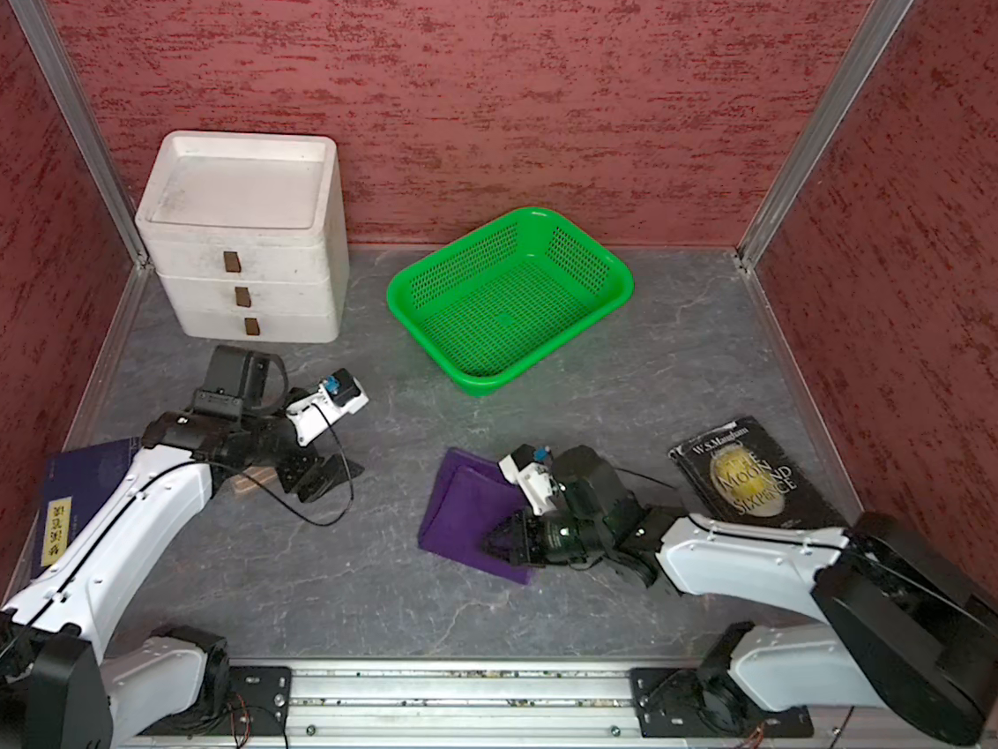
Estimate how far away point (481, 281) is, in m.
1.17
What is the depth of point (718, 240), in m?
1.26
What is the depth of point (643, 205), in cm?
119.1
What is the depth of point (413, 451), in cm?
96.5
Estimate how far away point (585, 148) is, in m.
1.09
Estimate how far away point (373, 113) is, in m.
1.04
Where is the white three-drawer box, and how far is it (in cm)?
(247, 235), 90.3 cm
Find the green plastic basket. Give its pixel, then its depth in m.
(481, 305), 1.141 m
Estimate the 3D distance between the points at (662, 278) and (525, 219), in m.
0.29
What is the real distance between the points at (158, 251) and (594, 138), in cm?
72.3
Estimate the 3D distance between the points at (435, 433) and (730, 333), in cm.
55.6
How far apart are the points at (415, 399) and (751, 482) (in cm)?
50.7
